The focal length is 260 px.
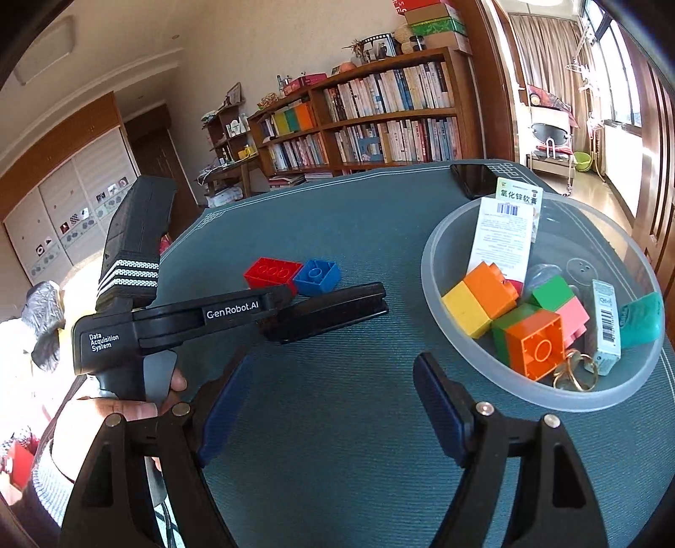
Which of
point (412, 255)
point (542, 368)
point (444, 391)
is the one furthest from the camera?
point (412, 255)

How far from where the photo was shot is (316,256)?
0.29m

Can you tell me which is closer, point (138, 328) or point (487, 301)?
point (138, 328)

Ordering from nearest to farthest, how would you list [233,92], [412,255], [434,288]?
[434,288]
[412,255]
[233,92]

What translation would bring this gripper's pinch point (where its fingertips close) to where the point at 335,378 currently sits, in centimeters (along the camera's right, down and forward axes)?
(0.1, 2.5, 4.2)

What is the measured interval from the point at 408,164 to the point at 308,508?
123.6 cm

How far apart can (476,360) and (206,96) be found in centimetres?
338.0

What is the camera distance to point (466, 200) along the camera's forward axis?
30.6 cm

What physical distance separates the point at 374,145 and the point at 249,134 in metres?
1.52

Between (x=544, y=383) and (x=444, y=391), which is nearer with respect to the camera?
(x=444, y=391)

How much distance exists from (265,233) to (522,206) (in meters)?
0.35

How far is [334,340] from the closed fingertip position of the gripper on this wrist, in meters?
0.07

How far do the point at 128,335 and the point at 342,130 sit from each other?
4.727 ft

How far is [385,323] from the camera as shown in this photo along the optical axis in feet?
0.64

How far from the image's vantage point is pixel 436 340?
169 millimetres

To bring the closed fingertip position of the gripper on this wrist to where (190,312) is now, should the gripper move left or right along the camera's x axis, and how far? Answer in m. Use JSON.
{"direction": "left", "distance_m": 0.073}

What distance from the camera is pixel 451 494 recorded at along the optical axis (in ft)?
0.30

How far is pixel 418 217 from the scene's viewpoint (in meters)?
0.30

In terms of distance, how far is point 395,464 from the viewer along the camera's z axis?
0.12m

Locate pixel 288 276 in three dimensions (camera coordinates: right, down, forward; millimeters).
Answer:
(-42, -11, 245)

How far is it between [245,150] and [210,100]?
966mm

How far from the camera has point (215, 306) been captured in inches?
4.95

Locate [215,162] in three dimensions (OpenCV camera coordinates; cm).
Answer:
(-128.9, -138.1, 240.3)

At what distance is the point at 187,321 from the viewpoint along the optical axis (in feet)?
0.38

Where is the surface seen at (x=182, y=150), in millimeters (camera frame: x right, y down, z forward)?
(-2721, -2491, 3638)

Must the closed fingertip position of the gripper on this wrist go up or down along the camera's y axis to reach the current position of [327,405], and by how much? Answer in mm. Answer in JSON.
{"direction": "down", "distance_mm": 40}

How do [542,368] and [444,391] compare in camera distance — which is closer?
[444,391]
